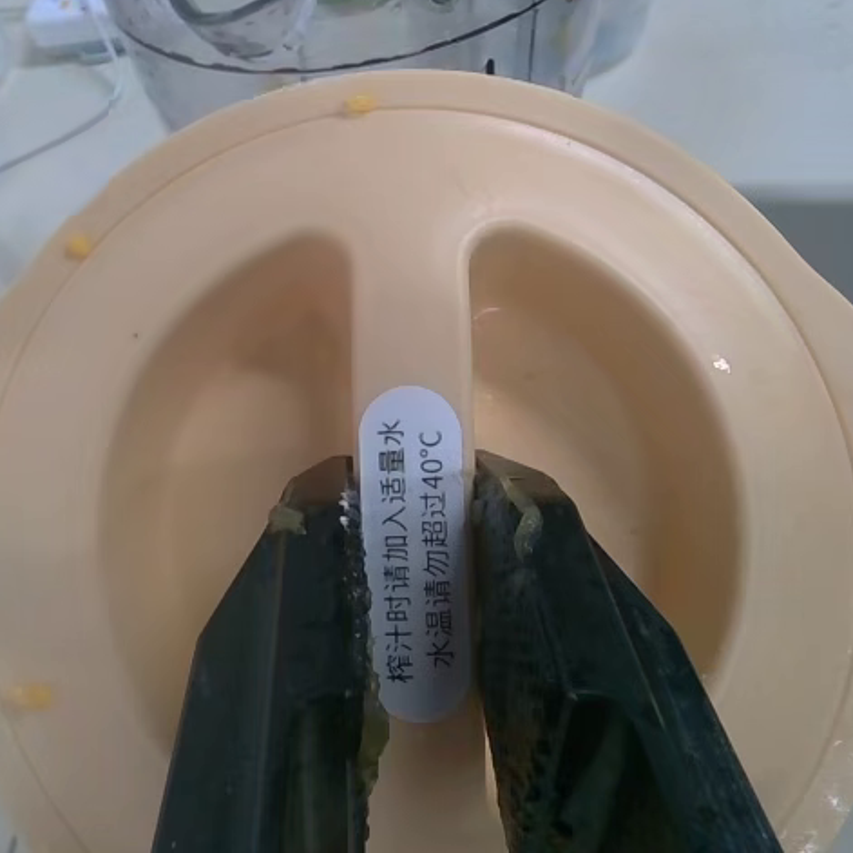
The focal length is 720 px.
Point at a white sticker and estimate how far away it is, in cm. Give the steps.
Location: (415, 526)
Endpoints: (406, 387), (425, 722)
Size in pixels = √((425 − 406)² + (722 − 387)²) = 336 px
Actual size ≈ 4.2 cm
Distance = focal length × actual size ÷ size in pixels = 720 × 4.2 ÷ 336 = 9.0 cm
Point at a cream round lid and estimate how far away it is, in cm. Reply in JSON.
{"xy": [482, 241], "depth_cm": 10.5}
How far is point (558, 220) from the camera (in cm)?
10.7
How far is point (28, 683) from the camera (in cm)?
9.4
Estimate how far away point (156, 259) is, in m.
0.109
